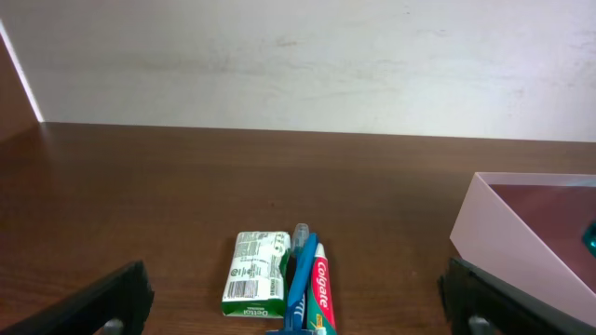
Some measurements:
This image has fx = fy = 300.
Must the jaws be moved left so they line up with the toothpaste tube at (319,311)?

Nope.

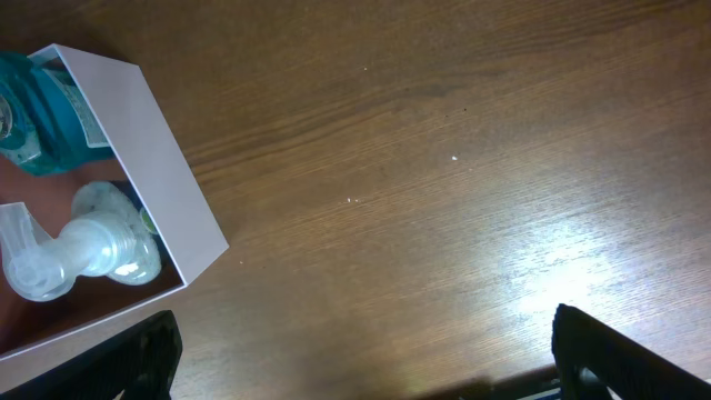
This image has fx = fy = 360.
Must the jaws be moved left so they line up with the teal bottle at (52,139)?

Yep.

